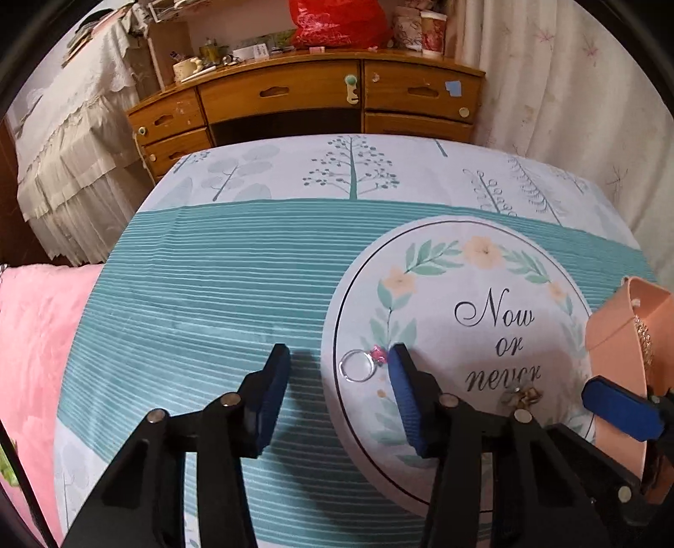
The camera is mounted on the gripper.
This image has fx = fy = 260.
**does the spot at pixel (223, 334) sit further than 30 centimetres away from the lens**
No.

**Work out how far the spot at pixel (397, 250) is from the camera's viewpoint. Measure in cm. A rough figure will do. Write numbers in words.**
Seventeen centimetres.

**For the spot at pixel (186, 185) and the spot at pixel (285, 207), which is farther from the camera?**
The spot at pixel (186, 185).

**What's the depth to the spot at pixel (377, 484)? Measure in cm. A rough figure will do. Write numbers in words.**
Nine centimetres.

